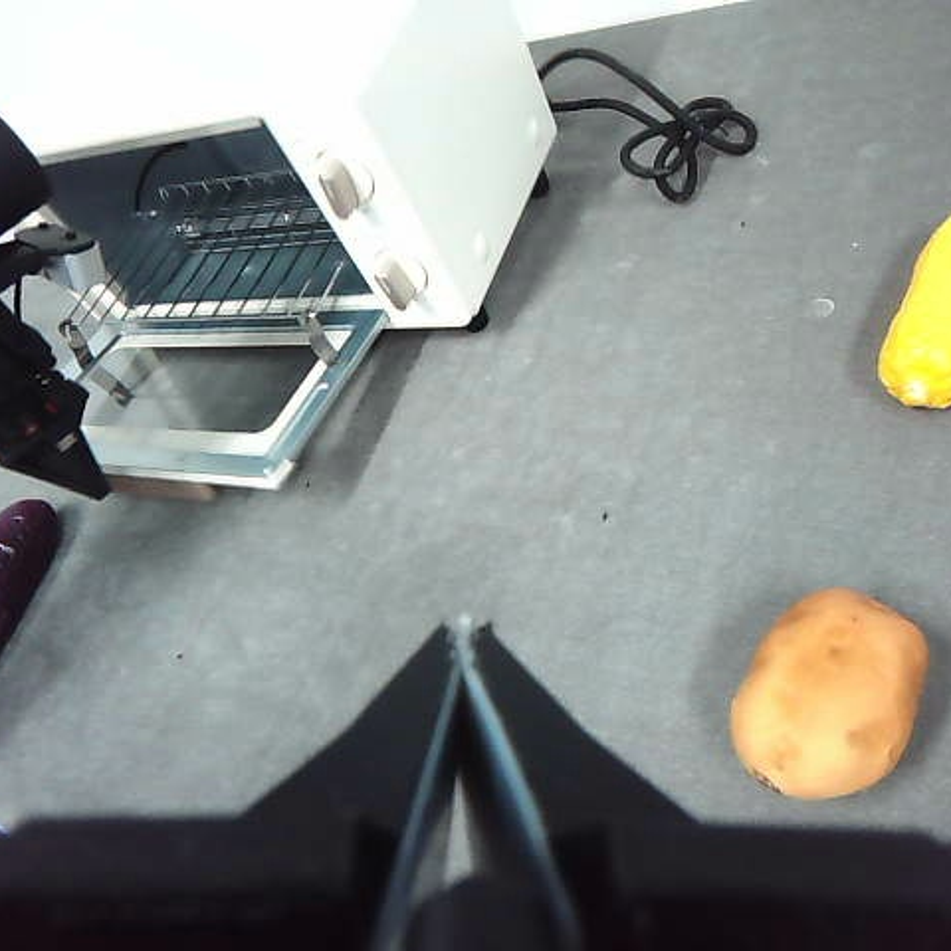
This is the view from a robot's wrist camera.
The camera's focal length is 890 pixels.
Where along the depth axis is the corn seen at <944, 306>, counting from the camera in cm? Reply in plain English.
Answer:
In this image, the depth of the corn seen at <944, 306> is roughly 44.7 centimeters.
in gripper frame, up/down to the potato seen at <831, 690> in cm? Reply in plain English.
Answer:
To bring the jaws onto the potato seen at <831, 690> vertically in the wrist view, the gripper should travel 12.9 centimeters down.
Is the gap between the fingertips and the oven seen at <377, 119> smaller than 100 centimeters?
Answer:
Yes
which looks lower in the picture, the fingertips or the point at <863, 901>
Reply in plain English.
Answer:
The point at <863, 901> is lower in the picture.
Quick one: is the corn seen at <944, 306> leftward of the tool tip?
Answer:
No
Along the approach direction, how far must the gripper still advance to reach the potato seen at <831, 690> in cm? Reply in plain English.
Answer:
Along the tool axis, the potato seen at <831, 690> sits beyond the tool tip by 17.3 centimeters.
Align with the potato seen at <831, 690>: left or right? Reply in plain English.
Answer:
The lateral correction needed for the potato seen at <831, 690> is to the right.
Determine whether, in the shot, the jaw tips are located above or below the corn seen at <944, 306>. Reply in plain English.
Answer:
The jaw tips appear below the corn seen at <944, 306> in the shot.
